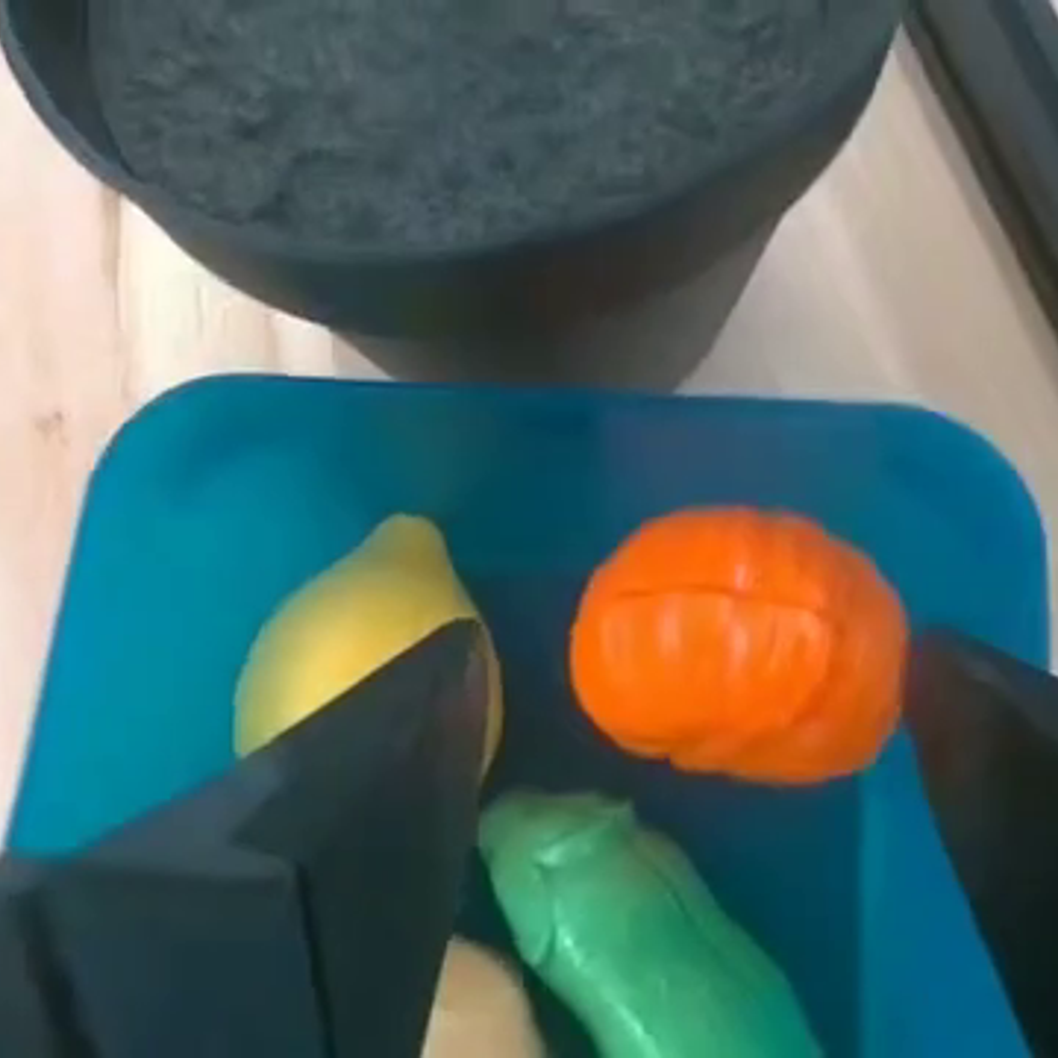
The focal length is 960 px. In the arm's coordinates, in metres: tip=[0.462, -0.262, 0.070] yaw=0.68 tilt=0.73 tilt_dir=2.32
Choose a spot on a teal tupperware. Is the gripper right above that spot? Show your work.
Teal tupperware: at (933, 501)
Going straight down, the gripper lands at: (672, 764)
Gap right in the picture ≈ 0.037 m
Gap up in the picture ≈ 0.029 m
Picture right, in the arm's axes = (cos(yaw), sin(yaw)) = (cos(0.68), sin(0.68)) = (0.778, 0.629)
Picture up, in the arm's axes = (-sin(yaw), cos(yaw)) = (-0.629, 0.778)
Move = gap right × picture right + gap up × picture up = 0.037 × (0.778, 0.629) + 0.029 × (-0.629, 0.778) = (0.011, 0.046) m
Goal = tip + move = (0.462, -0.262) + (0.011, 0.046) = (0.473, -0.216) m
Distance to move = √(0.011² + 0.046²) = 0.047 m
Lined up (within 0.02 m)? 0.047 ≥ 0.02, so no
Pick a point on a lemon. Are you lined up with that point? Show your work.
Lemon: at (354, 630)
Going straight down, the gripper lands at: (672, 764)
Gap right in the picture ≈ -0.049 m
Gap up in the picture ≈ 0.016 m
Picture right, in the arm's axes = (cos(yaw), sin(yaw)) = (cos(0.68), sin(0.68)) = (0.778, 0.629)
Picture up, in the arm's axes = (-sin(yaw), cos(yaw)) = (-0.629, 0.778)
Move = gap right × picture right + gap up × picture up = -0.049 × (0.778, 0.629) + 0.016 × (-0.629, 0.778) = (-0.048, -0.018) m
Goal = tip + move = (0.462, -0.262) + (-0.048, -0.018) = (0.414, -0.280) m
Distance to move = √((-0.048)² + (-0.018)²) = 0.051 m
Lined up (within 0.02 m)? 0.051 ≥ 0.02, so no
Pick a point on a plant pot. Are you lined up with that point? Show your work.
Plant pot: at (451, 148)
Going straight down, the gripper lands at: (672, 764)
Gap right in the picture ≈ -0.026 m
Gap up in the picture ≈ 0.065 m
Picture right, in the arm's axes = (cos(yaw), sin(yaw)) = (cos(0.68), sin(0.68)) = (0.778, 0.629)
Picture up, in the arm's axes = (-sin(yaw), cos(yaw)) = (-0.629, 0.778)
Move = gap right × picture right + gap up × picture up = -0.026 × (0.778, 0.629) + 0.065 × (-0.629, 0.778) = (-0.061, 0.034) m
Goal = tip + move = (0.462, -0.262) + (-0.061, 0.034) = (0.401, -0.228) m
Distance to move = √((-0.061)² + 0.034²) = 0.070 m
Lined up (within 0.02 m)? 0.070 ≥ 0.02, so no
